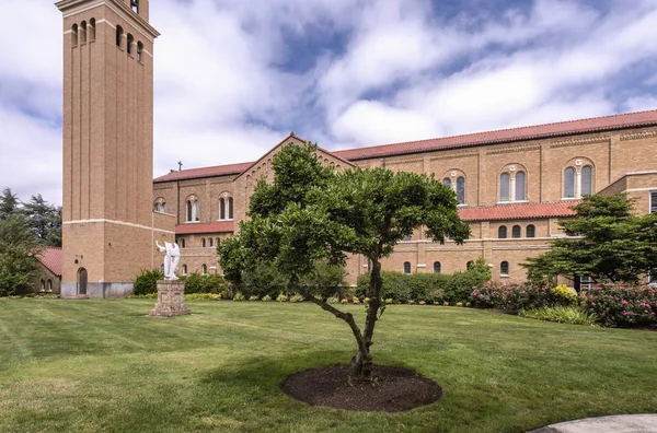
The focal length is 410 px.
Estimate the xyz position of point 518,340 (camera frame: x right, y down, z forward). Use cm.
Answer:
(576, 377, 1239)

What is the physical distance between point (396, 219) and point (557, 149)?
107 ft

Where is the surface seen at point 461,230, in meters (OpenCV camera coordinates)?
(2.32, 0.24, 7.12)

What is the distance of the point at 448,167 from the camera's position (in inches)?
1479

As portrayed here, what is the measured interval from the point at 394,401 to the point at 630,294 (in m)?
14.5

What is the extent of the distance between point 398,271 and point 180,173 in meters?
31.4

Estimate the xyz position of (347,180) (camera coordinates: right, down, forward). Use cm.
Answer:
(32, -60, 684)

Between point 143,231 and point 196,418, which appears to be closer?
point 196,418

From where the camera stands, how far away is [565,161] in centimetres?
3334

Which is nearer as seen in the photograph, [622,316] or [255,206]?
[255,206]

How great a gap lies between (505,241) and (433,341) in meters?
22.5

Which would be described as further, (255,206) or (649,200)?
(649,200)

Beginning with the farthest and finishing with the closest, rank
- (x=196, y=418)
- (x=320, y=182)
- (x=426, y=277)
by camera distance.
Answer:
1. (x=426, y=277)
2. (x=320, y=182)
3. (x=196, y=418)

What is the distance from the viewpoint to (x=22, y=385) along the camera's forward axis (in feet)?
25.2

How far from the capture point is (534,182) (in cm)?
3453

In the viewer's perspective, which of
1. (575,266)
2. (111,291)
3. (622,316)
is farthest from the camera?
(111,291)

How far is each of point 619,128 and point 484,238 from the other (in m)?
13.0

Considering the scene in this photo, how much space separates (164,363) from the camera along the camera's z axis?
9.43 m

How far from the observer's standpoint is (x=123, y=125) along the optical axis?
36.0 meters

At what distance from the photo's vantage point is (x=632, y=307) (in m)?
15.7

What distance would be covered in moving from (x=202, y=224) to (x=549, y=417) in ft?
141

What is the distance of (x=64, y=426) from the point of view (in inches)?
226

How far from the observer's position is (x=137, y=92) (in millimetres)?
37969
